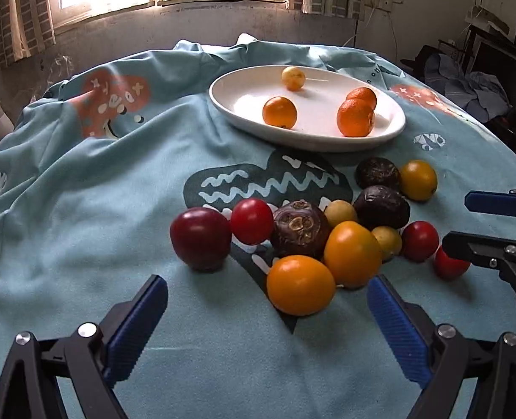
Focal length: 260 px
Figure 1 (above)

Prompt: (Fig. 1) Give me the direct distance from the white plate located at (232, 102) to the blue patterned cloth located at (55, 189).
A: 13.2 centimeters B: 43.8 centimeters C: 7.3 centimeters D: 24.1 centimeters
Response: D

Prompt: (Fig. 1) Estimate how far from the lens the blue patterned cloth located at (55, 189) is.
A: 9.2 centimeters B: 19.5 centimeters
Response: B

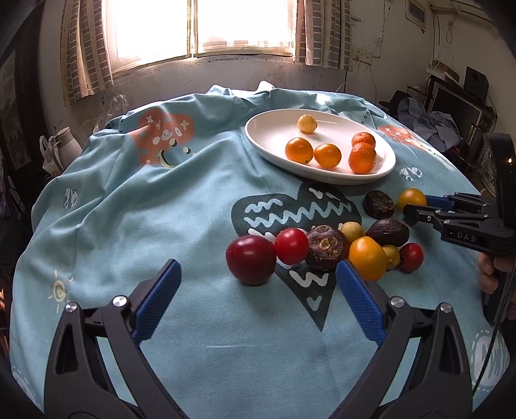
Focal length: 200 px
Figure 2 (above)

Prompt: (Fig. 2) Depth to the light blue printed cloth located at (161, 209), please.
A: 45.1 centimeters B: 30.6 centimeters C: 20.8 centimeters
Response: C

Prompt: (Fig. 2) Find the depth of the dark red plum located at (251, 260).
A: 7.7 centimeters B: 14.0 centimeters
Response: B

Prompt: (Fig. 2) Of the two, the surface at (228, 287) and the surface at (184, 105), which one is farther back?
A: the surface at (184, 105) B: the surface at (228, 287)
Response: A

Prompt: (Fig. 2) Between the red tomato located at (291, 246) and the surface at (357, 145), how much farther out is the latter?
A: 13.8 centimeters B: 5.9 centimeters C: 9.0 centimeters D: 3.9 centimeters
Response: C

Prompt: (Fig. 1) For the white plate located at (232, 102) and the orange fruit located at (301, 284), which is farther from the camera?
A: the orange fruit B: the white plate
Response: B

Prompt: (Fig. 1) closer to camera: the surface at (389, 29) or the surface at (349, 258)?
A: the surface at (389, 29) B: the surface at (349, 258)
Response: B

